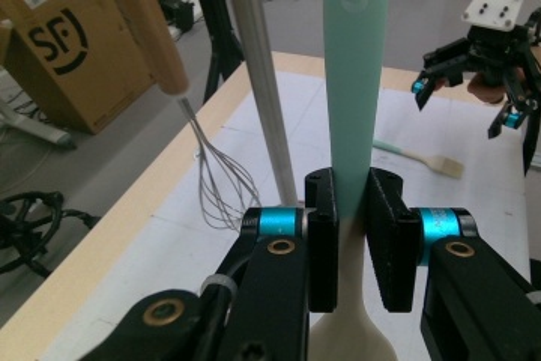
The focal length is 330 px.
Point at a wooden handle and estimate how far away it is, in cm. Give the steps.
Pixel: (163, 45)
Edge pixels: (144, 50), (171, 37)
Size in pixels = √((171 - 144)² + (50 - 37)²) = 30 px
Physical size ≈ 1.5 cm
Distance from the camera = focal length × physical size / size in pixels = 330 × 1.5 / 30 = 16.5 cm
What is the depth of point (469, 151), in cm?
52.3
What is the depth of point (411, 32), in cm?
199.3
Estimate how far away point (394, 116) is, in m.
0.586
